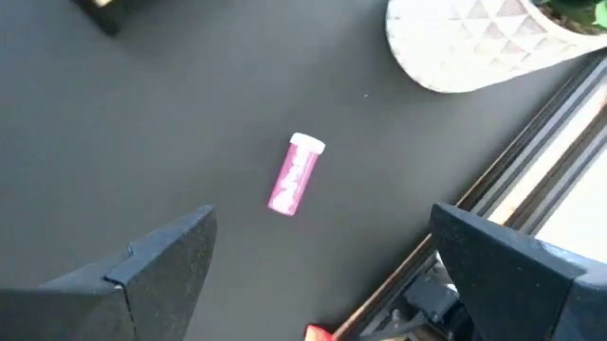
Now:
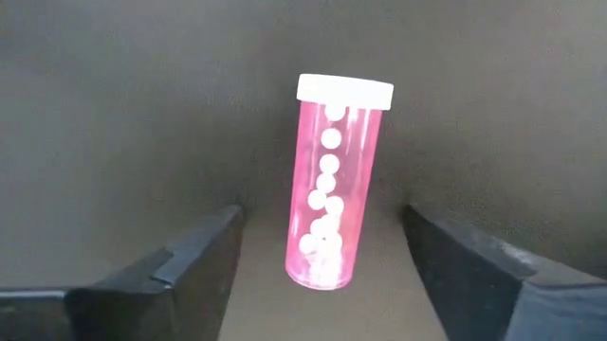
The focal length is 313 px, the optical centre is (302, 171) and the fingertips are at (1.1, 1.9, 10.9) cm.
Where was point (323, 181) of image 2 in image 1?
[290, 176]
